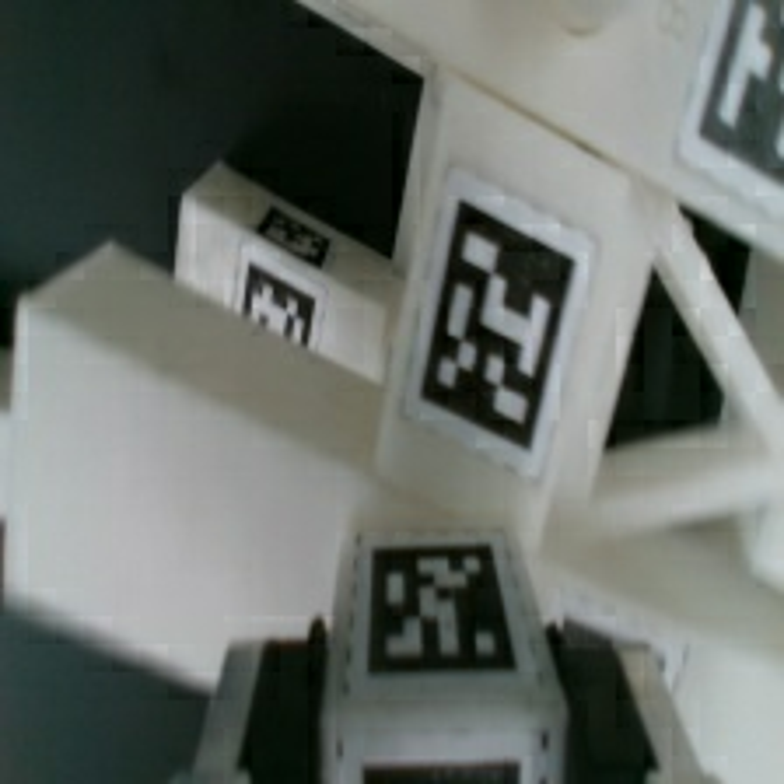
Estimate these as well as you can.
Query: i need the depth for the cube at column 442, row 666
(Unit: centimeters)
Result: 6.8
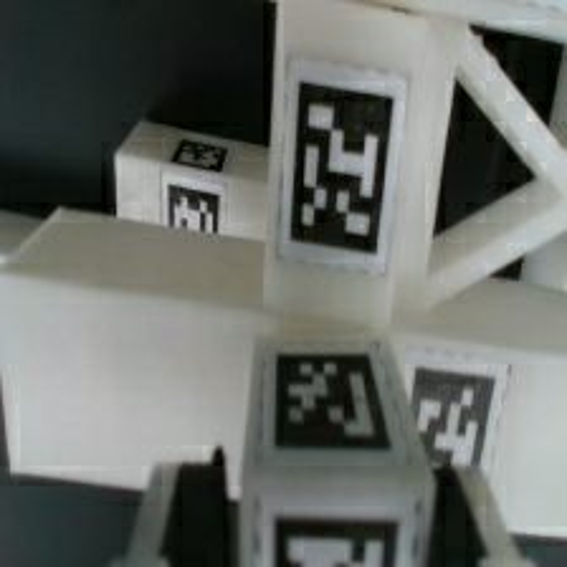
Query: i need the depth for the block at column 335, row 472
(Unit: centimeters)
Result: 6.5
